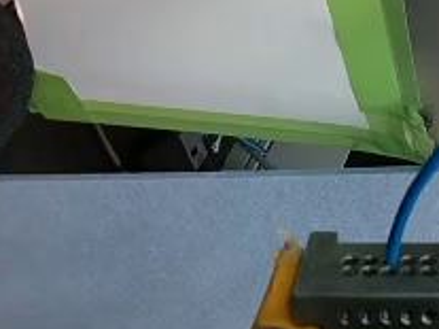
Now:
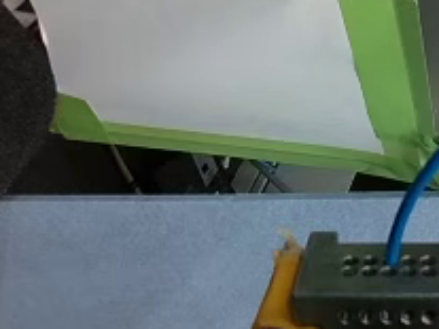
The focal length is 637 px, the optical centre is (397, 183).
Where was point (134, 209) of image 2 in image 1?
[115, 188]
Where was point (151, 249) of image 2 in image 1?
[134, 229]
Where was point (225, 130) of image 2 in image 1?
[207, 106]
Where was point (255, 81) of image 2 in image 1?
[235, 54]
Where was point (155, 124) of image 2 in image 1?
[135, 101]
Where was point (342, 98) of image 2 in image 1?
[324, 70]
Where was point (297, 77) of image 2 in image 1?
[278, 48]
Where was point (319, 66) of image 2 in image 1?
[299, 37]
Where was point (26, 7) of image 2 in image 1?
out of view
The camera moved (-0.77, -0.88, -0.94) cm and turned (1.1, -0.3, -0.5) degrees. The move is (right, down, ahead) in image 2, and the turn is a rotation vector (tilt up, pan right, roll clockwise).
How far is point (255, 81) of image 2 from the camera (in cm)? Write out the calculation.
Match in image 1: (235, 54)
Lens distortion: small
Corrected for the turn = (235, 54) rotated by (-1.1, 0.3, 0.5) degrees = (240, 65)
Parallax in y = 65 - 81 = -16 px
Pixels from centre = 65 - 183 = -118 px
Depth = (focal length * move down - pixels from centre * move ahead) / parallax = (637 * (-0.88) - (-118) * (-0.94)) / (-16) = (-560.56 - 110.92) / (-16) = -671.48 / (-16) = 42.0 cm
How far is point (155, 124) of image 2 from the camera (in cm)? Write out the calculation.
Match in image 1: (135, 101)
Lens distortion: small
Corrected for the turn = (135, 101) rotated by (-1.1, 0.3, 0.5) degrees = (140, 111)
Parallax in x = 140 - 155 = -15 px
Pixels from centre = 140 - 397 = -257 px
Depth = (focal length * move right - pixels from centre * move ahead) / parallax = (637 * (-0.77) - (-257) * (-0.94)) / (-15) = (-490.49 - 241.58) / (-15) = -732.07 / (-15) = 48.8 cm
